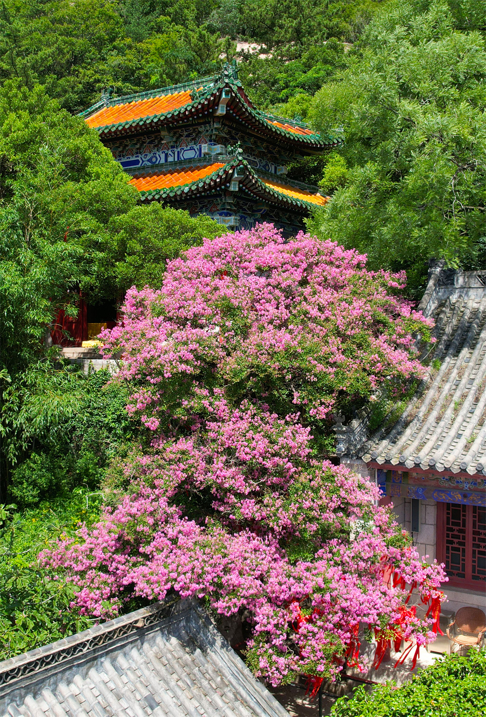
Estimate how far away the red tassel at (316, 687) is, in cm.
748.4
